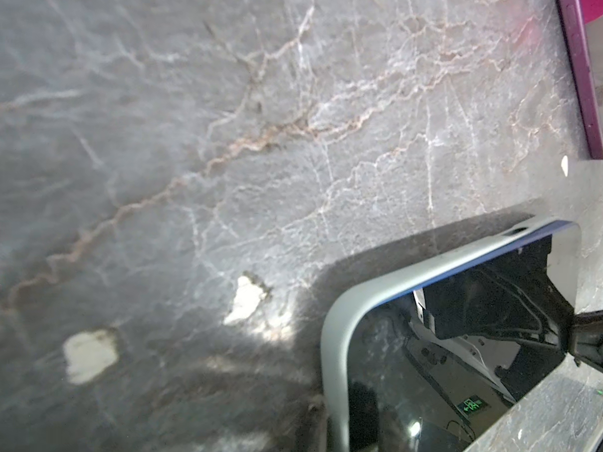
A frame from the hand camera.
how far past the surface at column 364, row 279 is the surface at column 532, row 406, depth-wise
Answer in centimeters. Tell me briefly. Answer: Close to 8.2 cm.
For this image, determine the depth of the pale grey phone case located at column 338, row 326. Answer in centimeters. Tell me briefly. Answer: Maybe 8.7 cm.
I'm wondering how far the surface at column 397, row 100 is from the pale grey phone case located at column 338, row 326. Answer in centimeters. Tell me briefly. Answer: Somewhere around 6.5 cm.
I want to know how far the surface at column 144, row 241 is from the camera. Answer in centimeters. Tell me briefly. Answer: I'd estimate 7.0 cm.
Under 20 cm from the camera, the surface at column 238, row 196? Answer yes or no. Answer: yes
From where this photo was taken, how far away is the surface at column 397, row 100? Answer in centimeters. Tell me briefly. Answer: I'd say 9.9 cm.
How far apart are the surface at column 532, row 406 and the surface at column 144, row 241 in real space, point to point? Answer in centimeters. Tell me briefly. Answer: Looks like 22.5 cm.
At what distance from the camera does the surface at column 325, row 37 appear? Answer in centimeters. Tell me briefly. Answer: Roughly 8.5 cm from the viewpoint.
